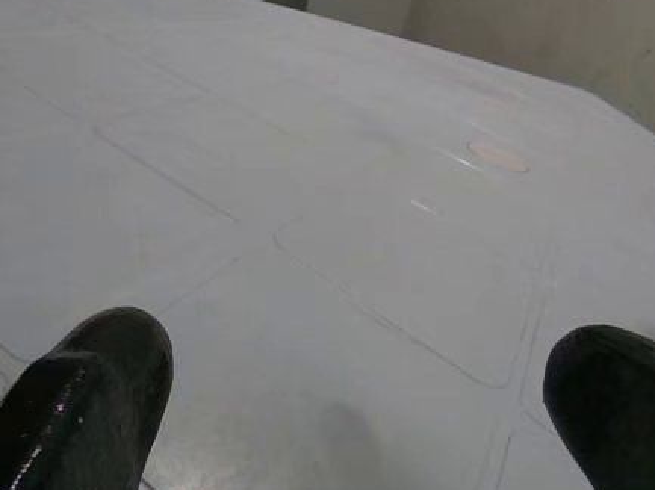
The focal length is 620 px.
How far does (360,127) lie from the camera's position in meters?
0.406

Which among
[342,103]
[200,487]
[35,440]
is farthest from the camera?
[342,103]

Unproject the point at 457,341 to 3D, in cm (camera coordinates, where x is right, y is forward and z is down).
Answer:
(4.6, 21.6, 3.4)

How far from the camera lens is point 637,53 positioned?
98.1 cm

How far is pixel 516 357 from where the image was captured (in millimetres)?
219

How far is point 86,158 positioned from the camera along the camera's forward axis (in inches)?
9.95

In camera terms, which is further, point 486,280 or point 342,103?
point 342,103

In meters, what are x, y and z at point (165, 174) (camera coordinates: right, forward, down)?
(-0.067, 0.260, -0.029)

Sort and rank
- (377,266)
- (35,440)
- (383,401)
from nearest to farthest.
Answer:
(35,440) < (383,401) < (377,266)

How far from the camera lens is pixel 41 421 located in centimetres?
6.3

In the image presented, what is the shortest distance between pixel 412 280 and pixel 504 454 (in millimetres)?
89

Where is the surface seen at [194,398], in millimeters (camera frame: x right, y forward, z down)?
(-34, 155, 39)

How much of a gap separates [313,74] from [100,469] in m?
0.445

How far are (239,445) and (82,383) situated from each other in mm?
84

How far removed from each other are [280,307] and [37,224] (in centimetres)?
8.4

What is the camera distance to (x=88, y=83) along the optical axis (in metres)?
0.328

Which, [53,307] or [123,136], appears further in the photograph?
[123,136]

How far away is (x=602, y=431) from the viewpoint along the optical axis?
0.086 metres

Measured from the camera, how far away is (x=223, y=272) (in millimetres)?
209

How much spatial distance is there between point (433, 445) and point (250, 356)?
0.057 m

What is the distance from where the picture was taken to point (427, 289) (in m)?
0.243

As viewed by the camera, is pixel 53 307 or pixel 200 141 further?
pixel 200 141

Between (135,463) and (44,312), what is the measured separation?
0.094 m
